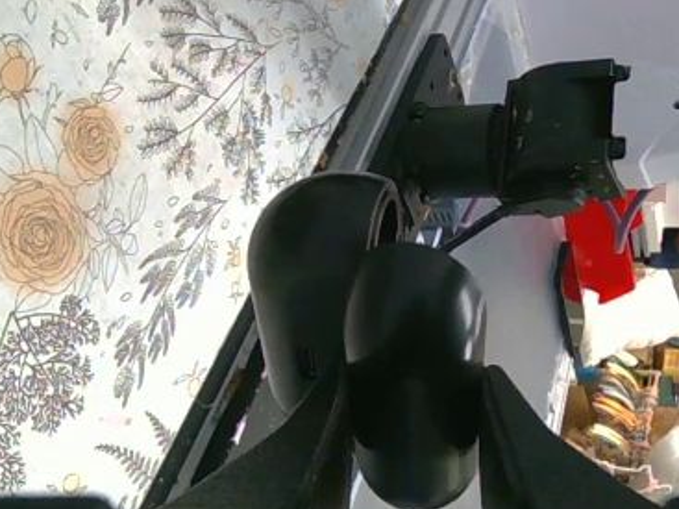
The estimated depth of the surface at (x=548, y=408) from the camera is 90.4 cm.
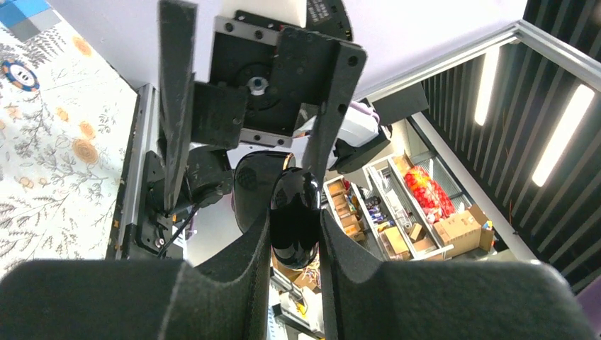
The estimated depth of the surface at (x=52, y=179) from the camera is 35.4 cm.
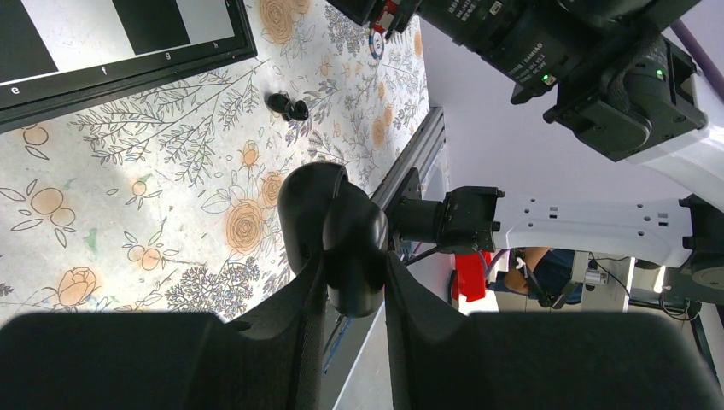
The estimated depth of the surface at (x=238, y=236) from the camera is 27.6 cm.
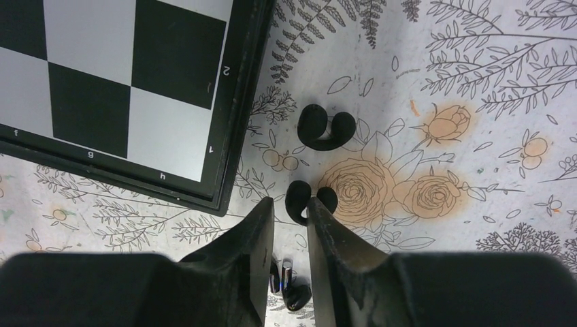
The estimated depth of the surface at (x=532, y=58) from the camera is 12.6 cm.
